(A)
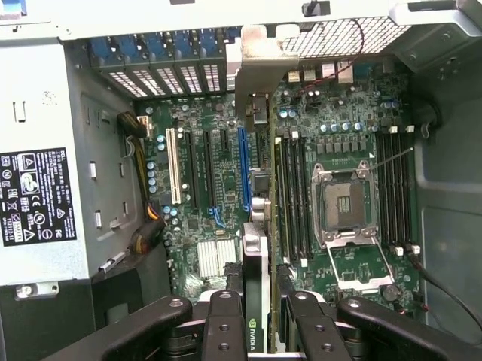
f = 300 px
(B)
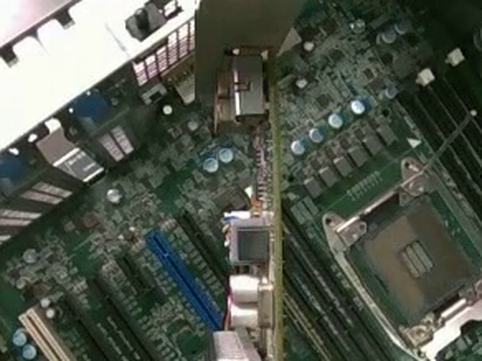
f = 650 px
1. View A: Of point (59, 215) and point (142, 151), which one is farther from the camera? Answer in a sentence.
Point (142, 151), it's more distant.
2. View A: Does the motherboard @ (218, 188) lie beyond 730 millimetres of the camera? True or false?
False
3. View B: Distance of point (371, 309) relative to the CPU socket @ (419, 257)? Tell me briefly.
~41 millimetres
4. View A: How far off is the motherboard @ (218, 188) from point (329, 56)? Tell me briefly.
Somewhere around 189 millimetres.
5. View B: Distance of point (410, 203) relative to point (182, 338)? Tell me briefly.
152 millimetres or so.
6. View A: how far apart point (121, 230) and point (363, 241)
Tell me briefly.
About 267 millimetres apart.
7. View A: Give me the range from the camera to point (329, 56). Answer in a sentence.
The depth is 310 millimetres.
